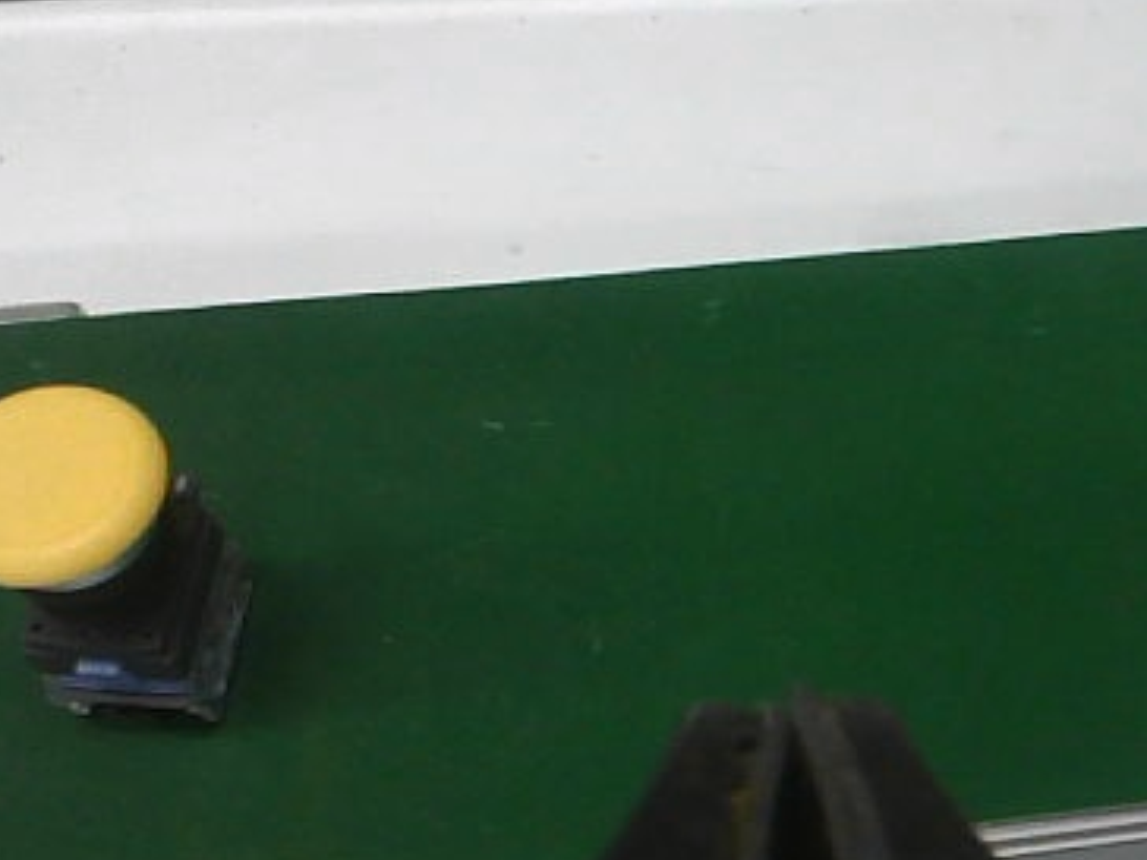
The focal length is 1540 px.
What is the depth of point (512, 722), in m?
0.32
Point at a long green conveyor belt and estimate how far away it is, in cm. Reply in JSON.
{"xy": [540, 518], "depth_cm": 34.3}
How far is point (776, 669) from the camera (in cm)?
32.8
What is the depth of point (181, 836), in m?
0.30
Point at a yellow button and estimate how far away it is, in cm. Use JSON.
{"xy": [48, 480], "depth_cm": 25.9}
